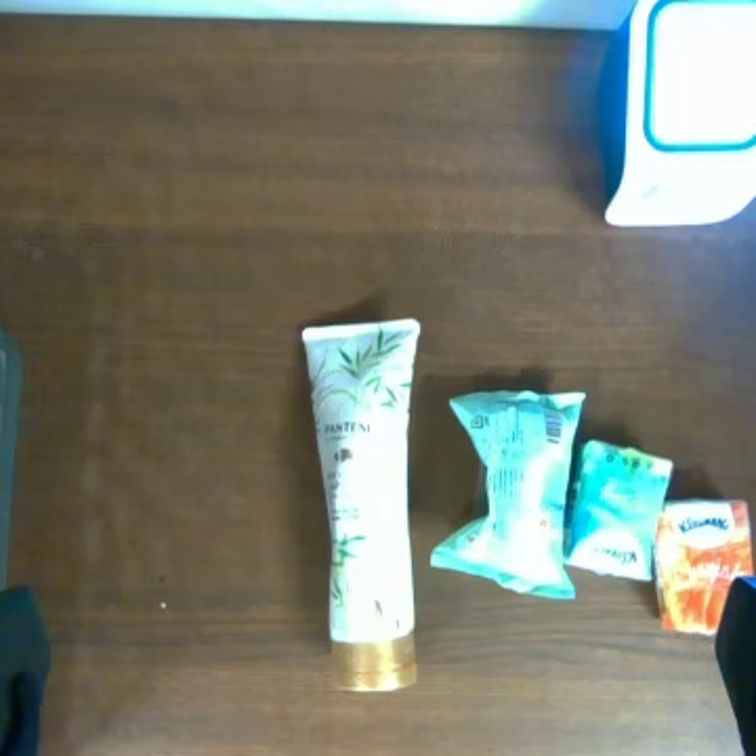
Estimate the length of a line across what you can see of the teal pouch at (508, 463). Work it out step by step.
Actual span ~ 11.1 cm
Edges: (502, 584), (512, 393)
Span in pixels = sqrt((512 - 502)**2 + (584 - 393)**2) = 191 px
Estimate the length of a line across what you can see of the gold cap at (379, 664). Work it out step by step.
Actual span ~ 4.5 cm
Edges: (335, 669), (414, 661)
Span in pixels = sqrt((414 - 335)**2 + (669 - 661)**2) = 79 px
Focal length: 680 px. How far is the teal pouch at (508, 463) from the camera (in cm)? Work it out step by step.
Depth = focal length * actual span / span in pixels = 680 * 11.1 / 191 = 39.5 cm
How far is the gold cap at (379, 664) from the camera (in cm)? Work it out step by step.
Depth = focal length * actual span / span in pixels = 680 * 4.5 / 79 = 38.7 cm
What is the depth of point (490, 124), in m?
0.465
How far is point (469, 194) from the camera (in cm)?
45.9
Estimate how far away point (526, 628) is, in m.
0.424
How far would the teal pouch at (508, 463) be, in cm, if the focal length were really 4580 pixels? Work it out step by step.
Depth = focal length * actual span / span in pixels = 4580 * 11.1 / 191 = 266.2 cm
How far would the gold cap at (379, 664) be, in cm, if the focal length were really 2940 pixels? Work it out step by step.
Depth = focal length * actual span / span in pixels = 2940 * 4.5 / 79 = 167.5 cm
